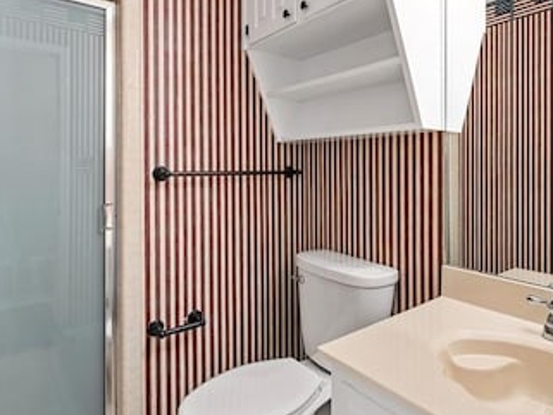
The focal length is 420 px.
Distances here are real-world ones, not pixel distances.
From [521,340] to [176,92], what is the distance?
4.79ft

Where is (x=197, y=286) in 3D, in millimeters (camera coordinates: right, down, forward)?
(-314, 318, 1854)

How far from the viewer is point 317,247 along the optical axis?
202 cm

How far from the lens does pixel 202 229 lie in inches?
72.7

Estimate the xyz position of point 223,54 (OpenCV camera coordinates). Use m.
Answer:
(-0.22, -0.67, 1.82)

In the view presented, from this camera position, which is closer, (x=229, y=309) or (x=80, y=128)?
(x=80, y=128)

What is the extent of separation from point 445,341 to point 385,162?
0.77 metres

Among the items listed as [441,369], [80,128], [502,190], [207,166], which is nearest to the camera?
[441,369]

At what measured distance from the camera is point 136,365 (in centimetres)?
169

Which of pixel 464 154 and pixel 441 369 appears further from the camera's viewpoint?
pixel 464 154

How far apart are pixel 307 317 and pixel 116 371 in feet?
2.40

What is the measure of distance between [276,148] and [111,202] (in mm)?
764

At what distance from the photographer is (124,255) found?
162cm

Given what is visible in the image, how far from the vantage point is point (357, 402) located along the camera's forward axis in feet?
3.20

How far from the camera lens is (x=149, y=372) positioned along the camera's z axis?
176 cm

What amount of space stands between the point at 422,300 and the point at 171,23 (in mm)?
1440

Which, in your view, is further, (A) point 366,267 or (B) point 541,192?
(A) point 366,267

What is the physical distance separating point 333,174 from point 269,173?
1.00 ft

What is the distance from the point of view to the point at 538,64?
1.07m

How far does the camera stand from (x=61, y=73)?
4.94 ft

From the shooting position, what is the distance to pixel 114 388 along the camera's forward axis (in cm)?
169

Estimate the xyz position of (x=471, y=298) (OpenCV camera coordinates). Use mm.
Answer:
(618, 282, 1303)

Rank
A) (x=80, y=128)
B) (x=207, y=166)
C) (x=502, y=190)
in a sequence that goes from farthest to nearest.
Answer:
(x=207, y=166) > (x=80, y=128) > (x=502, y=190)
